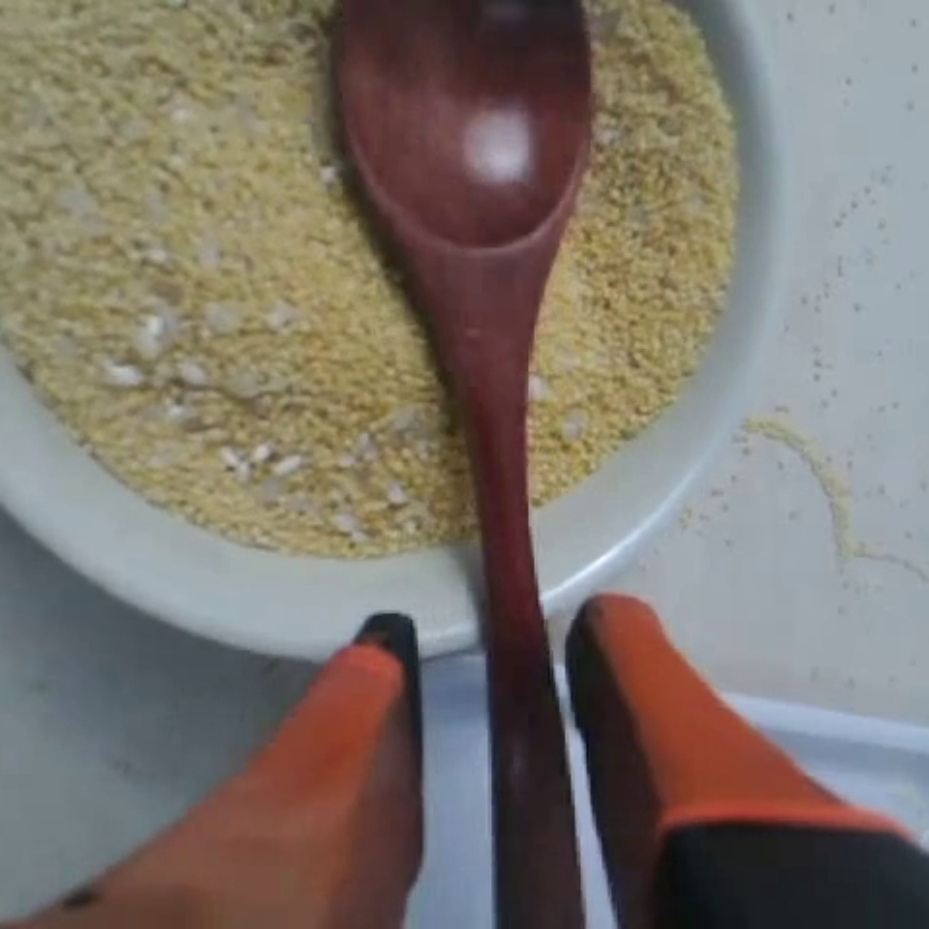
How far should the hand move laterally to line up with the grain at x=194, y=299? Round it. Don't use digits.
left four centimetres
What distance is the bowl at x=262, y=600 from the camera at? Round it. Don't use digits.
thirteen centimetres
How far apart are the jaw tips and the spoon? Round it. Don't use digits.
eight centimetres
